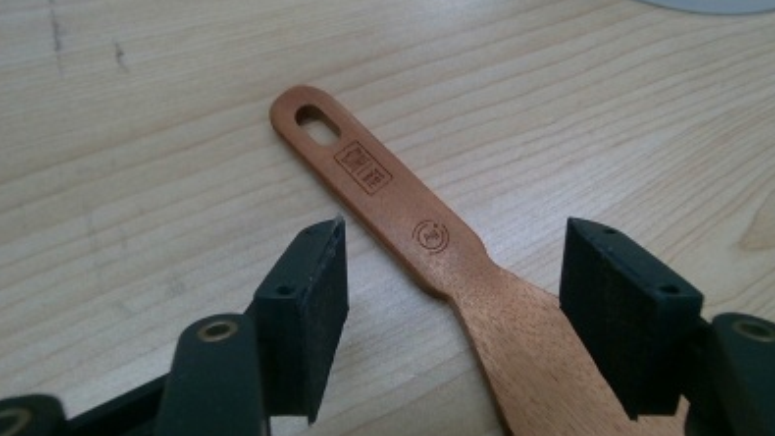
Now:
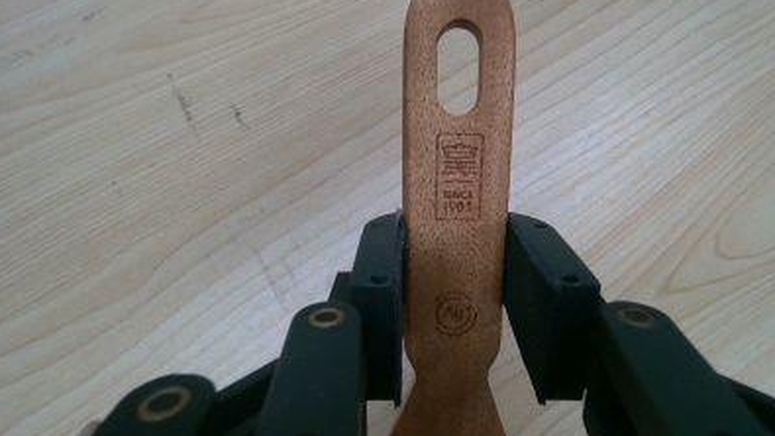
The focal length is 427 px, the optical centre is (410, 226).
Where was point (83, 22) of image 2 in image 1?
out of view
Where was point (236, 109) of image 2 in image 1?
[120, 48]
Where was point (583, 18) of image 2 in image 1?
[535, 27]
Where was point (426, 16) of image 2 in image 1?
moved
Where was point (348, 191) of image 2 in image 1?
[225, 158]
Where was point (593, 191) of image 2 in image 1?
[518, 204]
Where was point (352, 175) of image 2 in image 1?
[235, 141]
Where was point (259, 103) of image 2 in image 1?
[150, 47]
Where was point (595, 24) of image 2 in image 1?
[546, 35]
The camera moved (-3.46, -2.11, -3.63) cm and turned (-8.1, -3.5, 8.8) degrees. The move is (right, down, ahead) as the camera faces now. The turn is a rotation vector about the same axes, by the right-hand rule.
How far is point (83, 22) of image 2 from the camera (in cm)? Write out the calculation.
In image 1: out of view, so can't triangulate
Estimated depth ≈ 21.8 cm
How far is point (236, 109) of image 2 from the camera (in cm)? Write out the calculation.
In image 1: (120, 48)
Lens distortion: small
Without the rotation = (120, 48) rotated by (8.1, 3.5, -8.8) degrees = (111, 29)
Parallax in x = 111 - 236 = -125 px
Pixels from centre = 111 - 410 = -299 px
Depth = (focal length × move right - pixels from centre × move ahead) / parallax = (427 × (-3.46) - (-299) × (-3.63)) / (-125) = (-1477.42 - 1085.37) / (-125) = -2562.79 / (-125) = 20.5 cm
